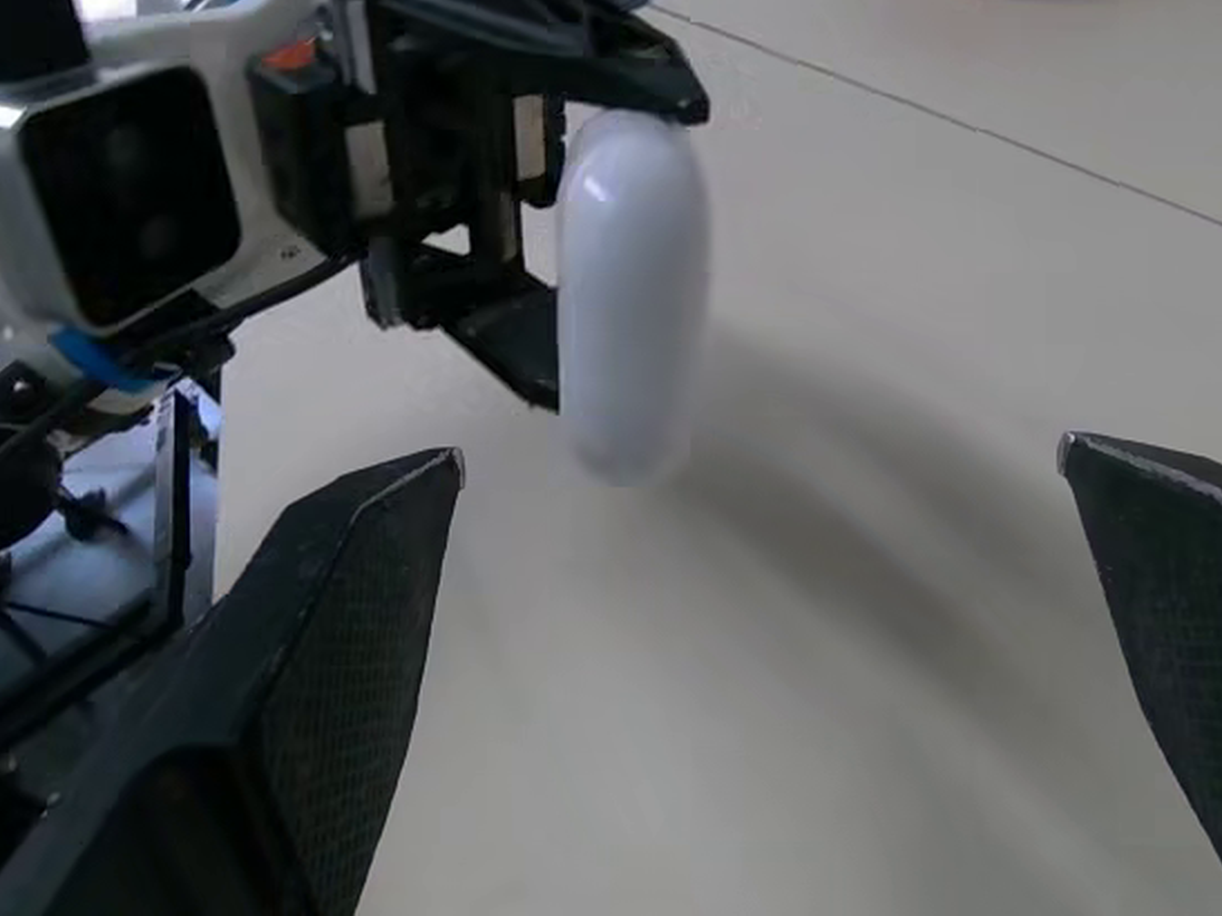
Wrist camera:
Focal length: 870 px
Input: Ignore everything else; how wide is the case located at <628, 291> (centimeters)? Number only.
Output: 2.1
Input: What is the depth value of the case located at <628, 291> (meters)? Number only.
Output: 0.117
